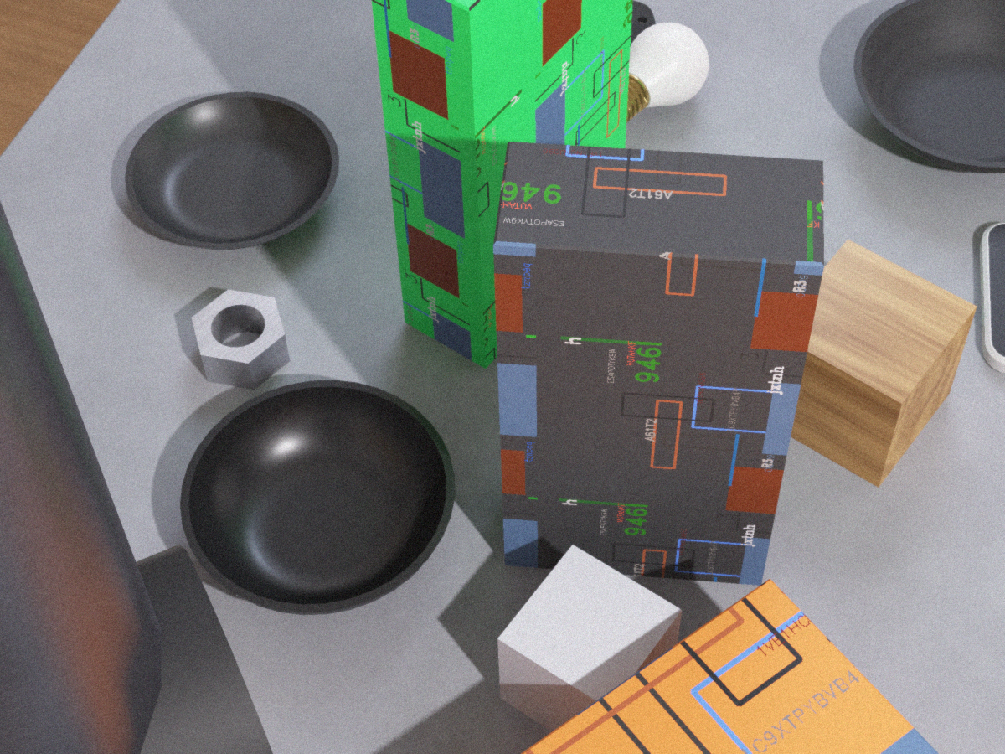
- Please tell me the depth of the bulb at (x=665, y=67) as seen from the camera.
- 72.6 cm
- Camera-to-cube at (x=580, y=639) range?
- 55.6 cm
- distance from camera to the block at (x=876, y=361)?
- 60.5 cm
- Say how far the bulb at (x=665, y=67) is from the block at (x=876, y=361).
- 18.2 cm
- whats closer to the camera the bowl at (x=317, y=497) or point (x=610, y=396)
- Point (x=610, y=396)
- What's the camera-distance offset of point (x=907, y=232) beyond point (x=28, y=624)?
- 38.9 cm
- If I'm looking through this camera, how far away is point (x=703, y=461)?
- 55.5 cm
